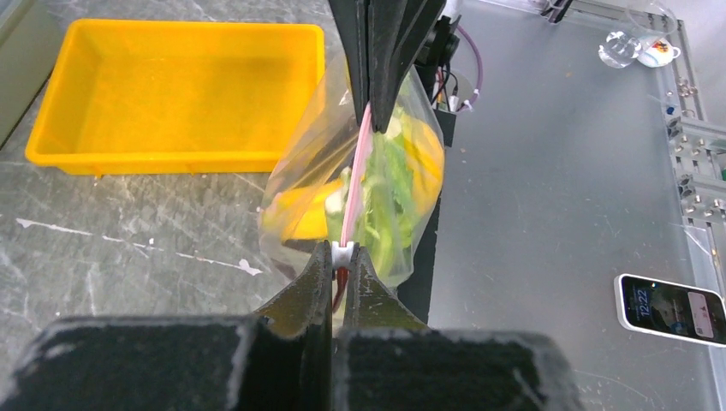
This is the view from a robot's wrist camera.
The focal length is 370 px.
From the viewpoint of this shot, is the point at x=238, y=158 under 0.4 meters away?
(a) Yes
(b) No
b

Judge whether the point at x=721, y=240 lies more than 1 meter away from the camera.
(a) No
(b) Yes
a

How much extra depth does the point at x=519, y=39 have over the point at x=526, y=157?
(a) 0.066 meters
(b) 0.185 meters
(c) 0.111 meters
c

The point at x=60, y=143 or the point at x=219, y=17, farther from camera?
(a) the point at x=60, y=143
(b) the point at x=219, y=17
b

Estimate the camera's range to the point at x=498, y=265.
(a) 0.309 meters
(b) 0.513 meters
b

